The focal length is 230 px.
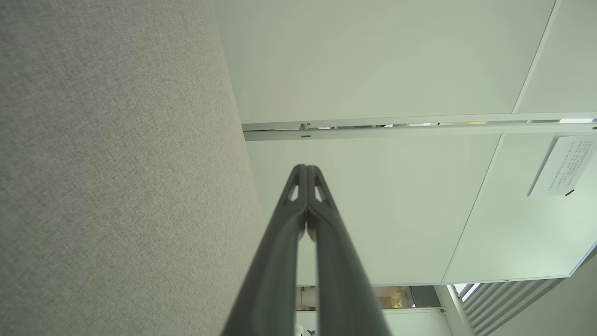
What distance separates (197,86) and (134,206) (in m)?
0.165

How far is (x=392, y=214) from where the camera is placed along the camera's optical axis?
1.047 m

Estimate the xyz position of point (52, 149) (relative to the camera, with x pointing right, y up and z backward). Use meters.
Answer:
(-0.147, 0.006, -0.129)

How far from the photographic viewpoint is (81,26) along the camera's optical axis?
0.466ft

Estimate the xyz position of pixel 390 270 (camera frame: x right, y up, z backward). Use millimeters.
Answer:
(520, -625, -1259)

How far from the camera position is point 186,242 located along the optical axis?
25.7 cm

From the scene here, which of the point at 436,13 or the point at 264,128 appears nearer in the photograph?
the point at 436,13

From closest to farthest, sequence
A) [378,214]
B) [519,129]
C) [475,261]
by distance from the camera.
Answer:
[519,129] < [378,214] < [475,261]

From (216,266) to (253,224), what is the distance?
189 mm

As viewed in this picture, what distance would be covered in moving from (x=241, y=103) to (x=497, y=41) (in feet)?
2.768

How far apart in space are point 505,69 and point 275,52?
0.740m

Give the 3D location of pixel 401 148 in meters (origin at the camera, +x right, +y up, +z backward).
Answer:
(0.401, 0.046, -0.870)

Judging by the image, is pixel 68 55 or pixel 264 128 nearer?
pixel 68 55

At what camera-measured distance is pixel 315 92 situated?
0.784 metres

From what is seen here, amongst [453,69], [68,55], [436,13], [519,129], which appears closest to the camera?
[68,55]

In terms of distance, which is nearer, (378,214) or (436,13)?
(436,13)

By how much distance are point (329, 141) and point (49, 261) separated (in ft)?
2.666

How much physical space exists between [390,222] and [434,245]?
296 mm

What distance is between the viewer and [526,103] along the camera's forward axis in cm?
74.3

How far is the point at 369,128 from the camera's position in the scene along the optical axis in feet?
2.758

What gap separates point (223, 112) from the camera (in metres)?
0.359

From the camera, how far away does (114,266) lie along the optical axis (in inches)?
6.70

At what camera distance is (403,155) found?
0.887m
